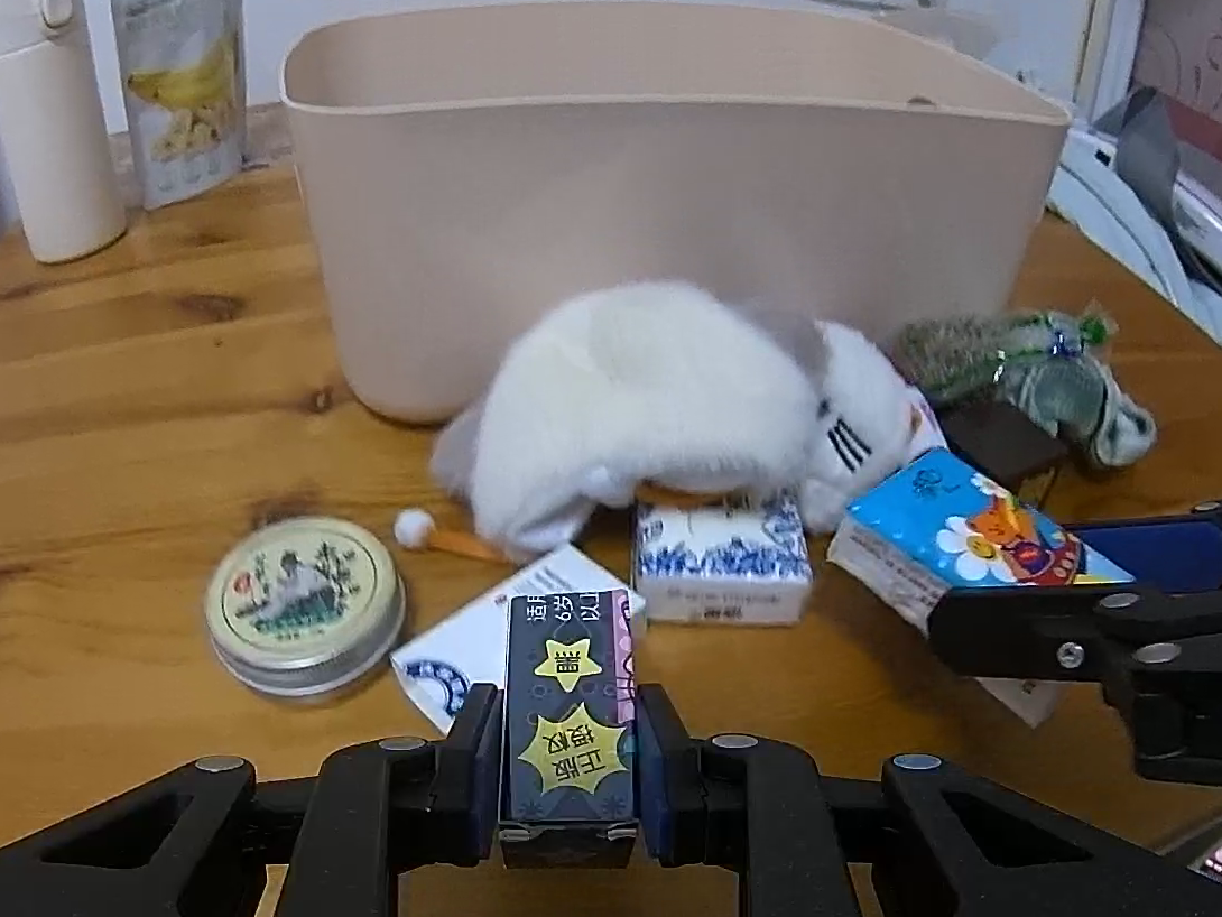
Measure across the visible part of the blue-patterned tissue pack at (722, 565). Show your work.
Actual size ~ 4.8 cm
Endpoints: (632, 569), (809, 563)
Size in pixels = sqrt((809 - 632)**2 + (569 - 563)**2) = 177 px
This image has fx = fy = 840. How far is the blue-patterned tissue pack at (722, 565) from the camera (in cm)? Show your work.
Distance = focal length * actual size / size in pixels = 840 * 4.8 / 177 = 22.8 cm
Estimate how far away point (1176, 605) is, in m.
0.12
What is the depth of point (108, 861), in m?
0.08
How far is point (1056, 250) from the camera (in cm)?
44.9
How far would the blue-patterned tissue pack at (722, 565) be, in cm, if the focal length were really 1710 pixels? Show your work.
Distance = focal length * actual size / size in pixels = 1710 * 4.8 / 177 = 46.4 cm
